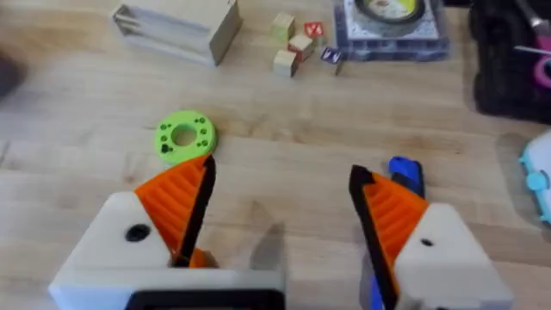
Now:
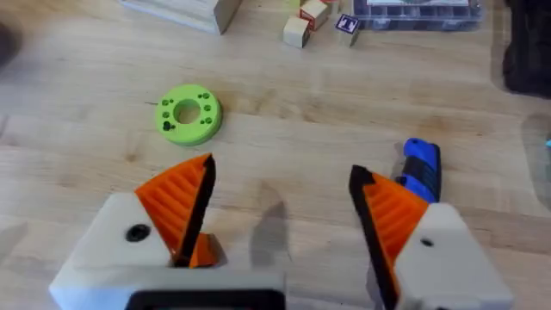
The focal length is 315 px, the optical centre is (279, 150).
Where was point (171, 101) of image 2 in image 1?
[169, 125]
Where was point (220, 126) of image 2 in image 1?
[216, 148]
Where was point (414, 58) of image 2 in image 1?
[394, 85]
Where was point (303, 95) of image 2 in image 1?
[293, 119]
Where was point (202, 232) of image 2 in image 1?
[199, 247]
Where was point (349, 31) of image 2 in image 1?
[334, 62]
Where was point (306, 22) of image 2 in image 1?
[293, 54]
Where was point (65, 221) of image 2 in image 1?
[61, 243]
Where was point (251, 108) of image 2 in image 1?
[245, 131]
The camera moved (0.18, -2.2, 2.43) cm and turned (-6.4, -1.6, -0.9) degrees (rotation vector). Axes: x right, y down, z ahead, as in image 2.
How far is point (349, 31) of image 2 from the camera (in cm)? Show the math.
Same point in image 1: (334, 62)
Lens distortion: small
With the camera's turn undone = (334, 62) rotated by (6.4, 1.6, 0.9) degrees = (347, 23)
Shift in y = 23 - 31 = -8 px, too small to triangulate
Depth by eye ≈ 45.2 cm
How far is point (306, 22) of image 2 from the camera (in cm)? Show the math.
Same point in image 1: (293, 54)
Lens distortion: small
With the camera's turn undone = (293, 54) rotated by (6.4, 1.6, 0.9) degrees = (304, 14)
Shift in y = 14 - 22 = -8 px, too small to triangulate
Depth by eye ≈ 45.8 cm
